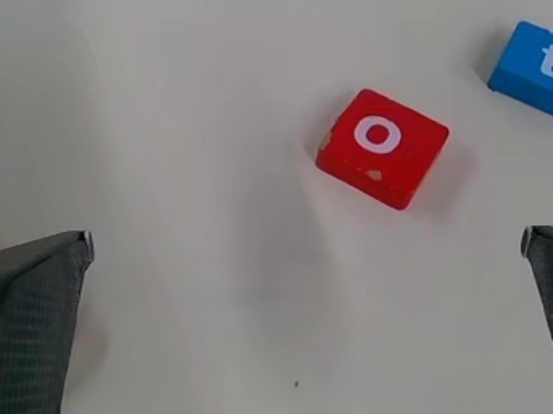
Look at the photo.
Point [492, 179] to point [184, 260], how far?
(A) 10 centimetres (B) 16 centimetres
A

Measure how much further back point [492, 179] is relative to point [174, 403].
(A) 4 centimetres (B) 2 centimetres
A

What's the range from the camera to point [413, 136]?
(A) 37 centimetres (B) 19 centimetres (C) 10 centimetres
B

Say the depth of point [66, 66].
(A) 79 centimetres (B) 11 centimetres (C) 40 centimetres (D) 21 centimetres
D

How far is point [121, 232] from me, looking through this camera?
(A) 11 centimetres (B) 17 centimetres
B

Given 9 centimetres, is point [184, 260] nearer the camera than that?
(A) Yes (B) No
B

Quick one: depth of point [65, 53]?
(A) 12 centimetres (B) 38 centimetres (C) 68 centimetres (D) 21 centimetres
D

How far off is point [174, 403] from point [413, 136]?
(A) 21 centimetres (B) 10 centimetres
B

